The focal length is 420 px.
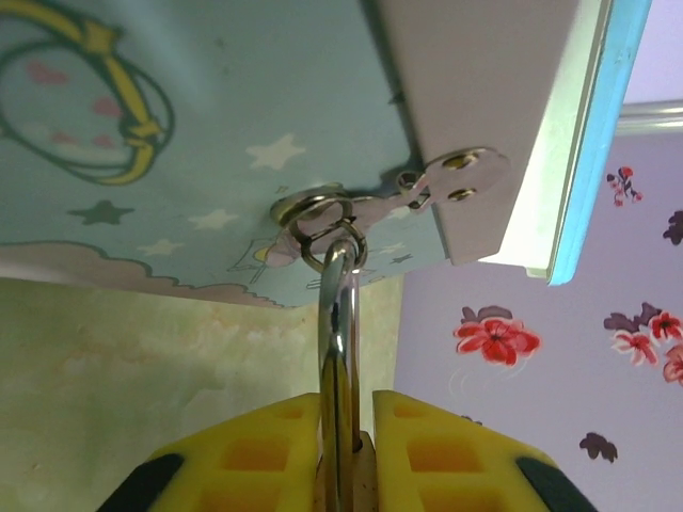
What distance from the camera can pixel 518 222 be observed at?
0.337 meters

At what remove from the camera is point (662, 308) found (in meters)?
0.573

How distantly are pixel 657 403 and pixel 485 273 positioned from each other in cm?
27.3

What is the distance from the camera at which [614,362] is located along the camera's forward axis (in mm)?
565

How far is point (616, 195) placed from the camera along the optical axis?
0.646 meters

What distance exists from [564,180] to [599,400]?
408mm

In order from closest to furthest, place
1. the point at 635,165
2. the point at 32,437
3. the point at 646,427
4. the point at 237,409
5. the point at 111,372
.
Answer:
the point at 32,437
the point at 111,372
the point at 237,409
the point at 646,427
the point at 635,165

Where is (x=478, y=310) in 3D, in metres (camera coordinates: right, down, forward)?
(0.209, 0.084, 0.639)

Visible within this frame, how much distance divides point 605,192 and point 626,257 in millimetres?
110

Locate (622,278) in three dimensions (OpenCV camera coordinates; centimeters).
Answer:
(40.6, 3.4, 60.0)

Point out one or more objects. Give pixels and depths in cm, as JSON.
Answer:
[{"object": "shackle", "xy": [338, 321], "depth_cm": 6.6}]

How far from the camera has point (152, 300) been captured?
0.144m

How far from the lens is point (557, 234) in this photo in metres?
0.322

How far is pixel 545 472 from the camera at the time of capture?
0.060 metres

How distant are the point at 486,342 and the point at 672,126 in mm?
448

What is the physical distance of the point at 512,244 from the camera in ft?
1.176

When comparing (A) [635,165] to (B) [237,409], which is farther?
(A) [635,165]

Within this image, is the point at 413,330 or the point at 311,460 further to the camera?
the point at 413,330
